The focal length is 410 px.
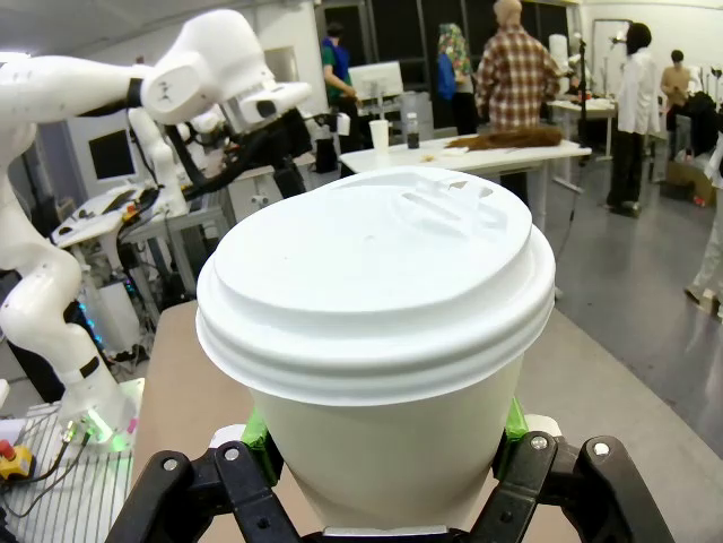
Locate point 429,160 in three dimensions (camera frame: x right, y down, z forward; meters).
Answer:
(0.305, -0.536, 1.778)

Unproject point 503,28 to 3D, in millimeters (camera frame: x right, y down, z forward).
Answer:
(841, -1492, 2031)

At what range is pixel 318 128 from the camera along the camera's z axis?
54.7cm

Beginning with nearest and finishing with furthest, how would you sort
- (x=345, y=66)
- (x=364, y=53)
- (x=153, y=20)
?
1. (x=345, y=66)
2. (x=153, y=20)
3. (x=364, y=53)

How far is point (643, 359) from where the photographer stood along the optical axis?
5.707 ft

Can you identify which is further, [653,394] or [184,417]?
[653,394]

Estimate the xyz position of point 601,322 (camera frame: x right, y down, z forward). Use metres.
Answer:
(1.352, 0.242, 2.045)

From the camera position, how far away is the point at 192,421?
613 mm

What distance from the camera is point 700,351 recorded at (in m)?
1.665

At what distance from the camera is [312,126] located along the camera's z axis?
0.546 meters

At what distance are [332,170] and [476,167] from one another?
147.72 inches

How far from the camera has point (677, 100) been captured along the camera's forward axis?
3232mm

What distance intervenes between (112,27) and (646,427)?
21.582ft

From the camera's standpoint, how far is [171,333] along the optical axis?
849 millimetres

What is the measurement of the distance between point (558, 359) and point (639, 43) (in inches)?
108.07

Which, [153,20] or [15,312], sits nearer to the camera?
[15,312]

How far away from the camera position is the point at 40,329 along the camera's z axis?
0.597 m

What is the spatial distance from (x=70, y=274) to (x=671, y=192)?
5007 millimetres

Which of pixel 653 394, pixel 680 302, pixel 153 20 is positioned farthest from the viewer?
pixel 153 20

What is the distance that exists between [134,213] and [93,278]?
478mm

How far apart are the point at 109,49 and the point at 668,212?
289.35 inches

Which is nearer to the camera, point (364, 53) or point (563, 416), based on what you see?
point (563, 416)

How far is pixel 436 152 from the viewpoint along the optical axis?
192.1 centimetres
